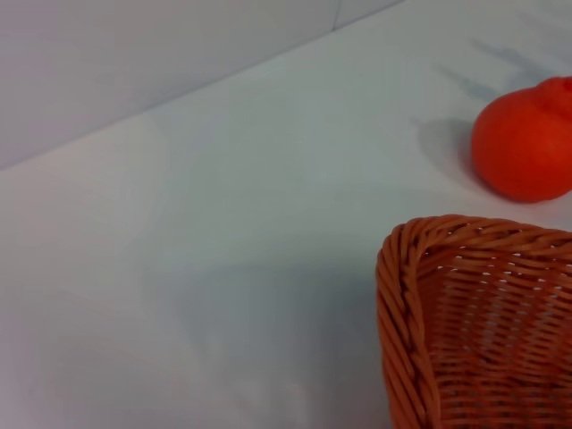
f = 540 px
Query: Please tell me the depth of the point at (83, 307) as seen from the camera. I need it in centimetres.
Result: 30.0 cm
Query: Please tell me the depth of the point at (66, 403) as seen from the camera. I need it in centimetres.
Result: 26.7 cm
Query: Please tell me the depth of the point at (337, 298) as seen from the camera. I need it in centimetres.
Result: 33.0 cm
Query: Please tell me the depth of the point at (95, 167) as seen from the camera. I need it in centimetres.
Result: 36.3 cm
Query: Please tell me the depth of the point at (372, 401) as seen from the camera. I need it in centimetres.
Result: 29.5 cm
Query: Please tell me the depth of the point at (349, 242) as seen from the camera. I need it in centimetres.
Result: 35.6 cm
Query: Give me the range from the camera to the point at (58, 124). I need it in centimetres.
Result: 35.7 cm
Query: If you measured straight from the point at (337, 298) to the point at (58, 124) with a ruler, what would you get (centimetres)?
Result: 21.1 cm
